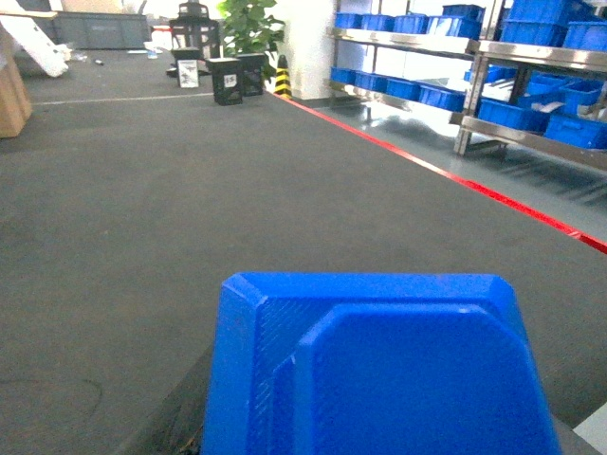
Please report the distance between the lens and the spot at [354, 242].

0.537 meters

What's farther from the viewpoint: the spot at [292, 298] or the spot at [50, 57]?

the spot at [50, 57]

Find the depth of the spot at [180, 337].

0.373 meters

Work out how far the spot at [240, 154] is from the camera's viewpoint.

0.843 meters

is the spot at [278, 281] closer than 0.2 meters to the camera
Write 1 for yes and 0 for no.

1

